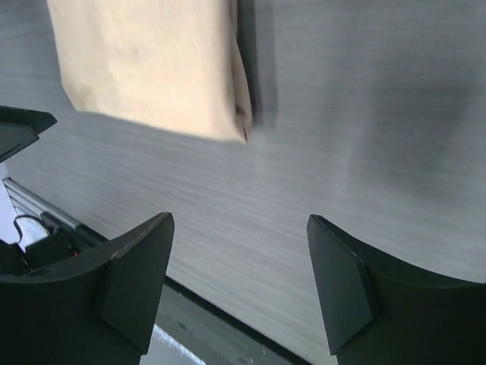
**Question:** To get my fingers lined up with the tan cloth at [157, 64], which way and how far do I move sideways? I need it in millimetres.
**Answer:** 59 mm left

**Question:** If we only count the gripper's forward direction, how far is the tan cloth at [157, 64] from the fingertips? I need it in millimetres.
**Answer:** 115 mm

